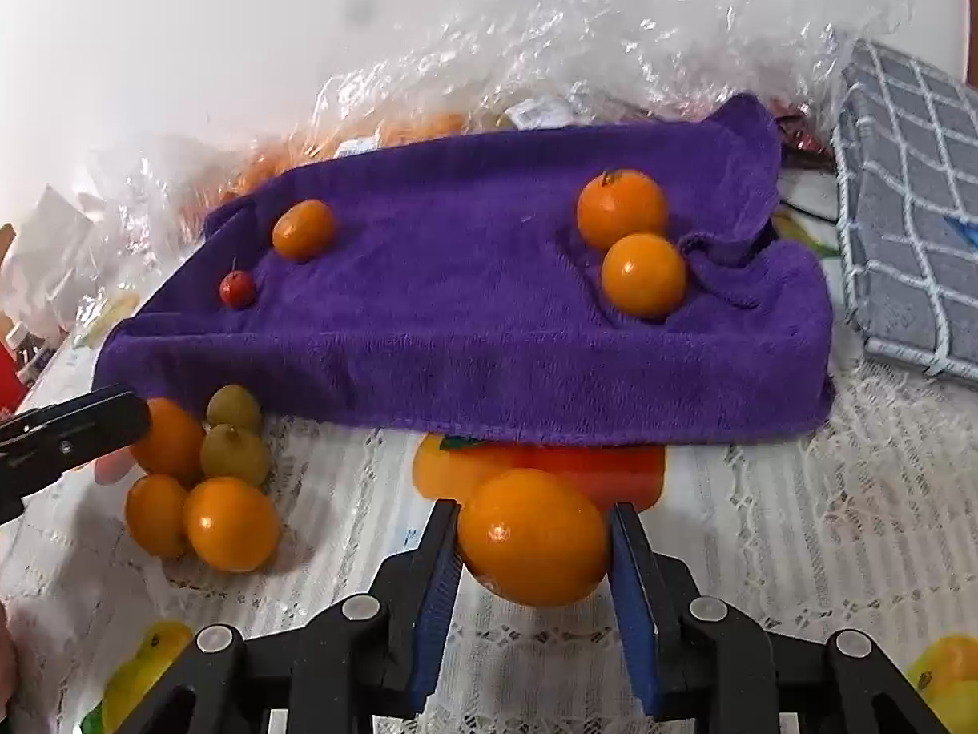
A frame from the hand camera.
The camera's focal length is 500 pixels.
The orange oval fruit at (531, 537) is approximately three centimetres in width.
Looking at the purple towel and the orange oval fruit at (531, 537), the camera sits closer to the orange oval fruit.
